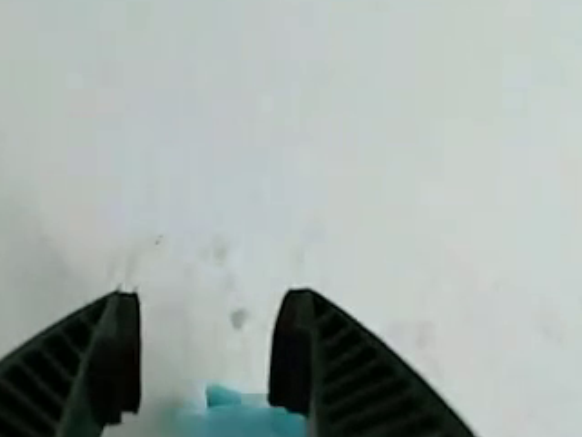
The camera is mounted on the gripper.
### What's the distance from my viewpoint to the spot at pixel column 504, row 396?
37.4 cm

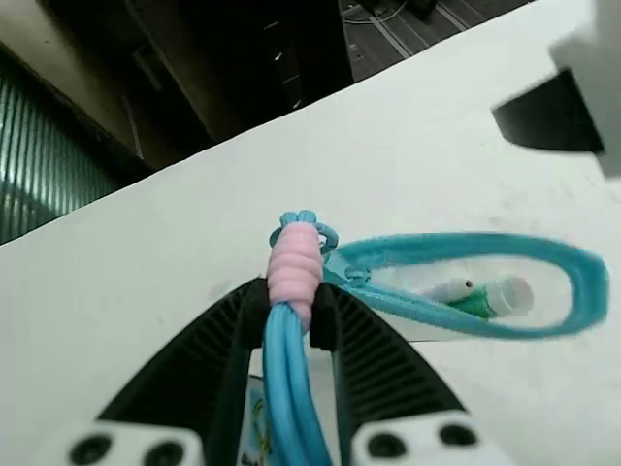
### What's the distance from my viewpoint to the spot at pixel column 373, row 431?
7.6 cm

